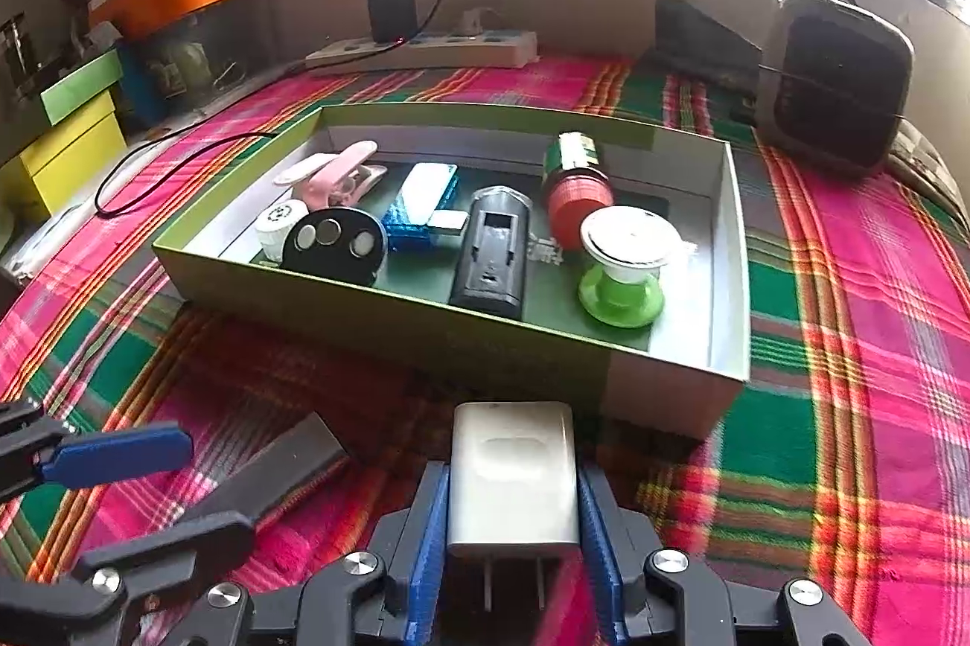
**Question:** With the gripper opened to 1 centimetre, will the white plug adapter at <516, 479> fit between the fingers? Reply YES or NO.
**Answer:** NO

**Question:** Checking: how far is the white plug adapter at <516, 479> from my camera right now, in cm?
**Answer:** 10.8 centimetres

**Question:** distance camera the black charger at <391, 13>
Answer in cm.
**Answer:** 36.7 centimetres

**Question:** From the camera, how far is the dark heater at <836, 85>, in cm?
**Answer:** 21.2 centimetres

